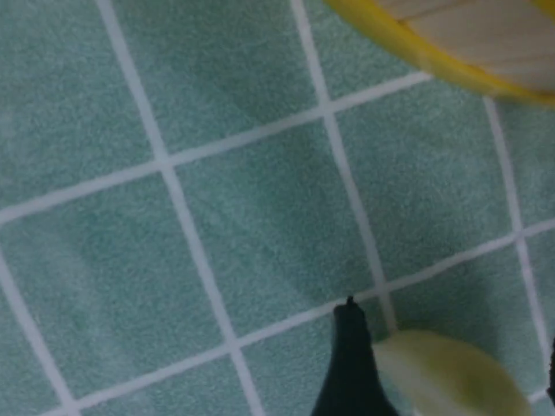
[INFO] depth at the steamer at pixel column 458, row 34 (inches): 3.9
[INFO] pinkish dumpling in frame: No.
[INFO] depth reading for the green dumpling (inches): 5.0
